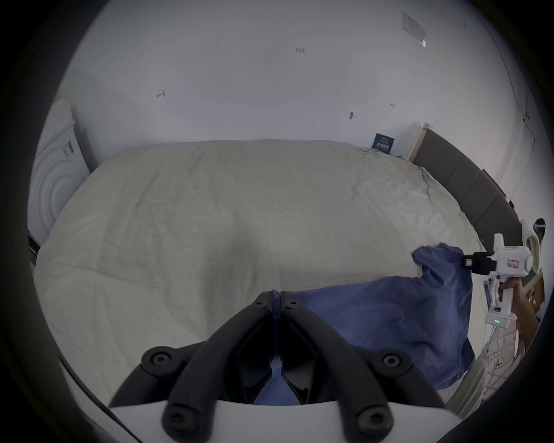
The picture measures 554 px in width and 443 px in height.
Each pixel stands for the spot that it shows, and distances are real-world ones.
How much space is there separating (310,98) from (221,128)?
1.514 ft

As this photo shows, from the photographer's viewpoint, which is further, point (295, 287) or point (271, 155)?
point (271, 155)

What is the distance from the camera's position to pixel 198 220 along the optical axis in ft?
1.116

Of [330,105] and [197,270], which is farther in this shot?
[330,105]

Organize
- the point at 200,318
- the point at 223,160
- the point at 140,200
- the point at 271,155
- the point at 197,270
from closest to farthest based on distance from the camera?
1. the point at 200,318
2. the point at 197,270
3. the point at 140,200
4. the point at 223,160
5. the point at 271,155

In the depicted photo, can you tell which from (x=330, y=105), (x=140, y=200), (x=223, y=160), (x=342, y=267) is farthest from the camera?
(x=330, y=105)

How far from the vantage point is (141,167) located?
1.563 feet

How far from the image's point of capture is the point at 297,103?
65.4 centimetres

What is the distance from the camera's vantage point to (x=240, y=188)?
0.433 meters

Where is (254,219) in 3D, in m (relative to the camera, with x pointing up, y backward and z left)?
(0.005, -0.362, 0.050)

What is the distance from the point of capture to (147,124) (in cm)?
56.7

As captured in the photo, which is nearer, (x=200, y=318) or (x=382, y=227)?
(x=200, y=318)

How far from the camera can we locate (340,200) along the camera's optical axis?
44.4cm

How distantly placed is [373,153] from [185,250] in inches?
38.51

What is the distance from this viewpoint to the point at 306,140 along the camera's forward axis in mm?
802

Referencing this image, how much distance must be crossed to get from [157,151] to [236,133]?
15.62 inches

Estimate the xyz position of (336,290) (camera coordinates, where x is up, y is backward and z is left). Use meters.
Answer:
(-0.111, -0.240, -0.095)

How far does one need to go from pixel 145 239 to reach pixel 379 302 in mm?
491

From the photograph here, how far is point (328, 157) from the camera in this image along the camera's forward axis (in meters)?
0.638

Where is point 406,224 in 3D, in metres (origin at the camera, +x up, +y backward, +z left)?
(-0.009, -0.411, -0.404)

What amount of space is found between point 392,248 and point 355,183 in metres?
0.266

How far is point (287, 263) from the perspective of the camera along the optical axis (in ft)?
0.976

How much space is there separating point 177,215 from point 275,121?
2.135ft
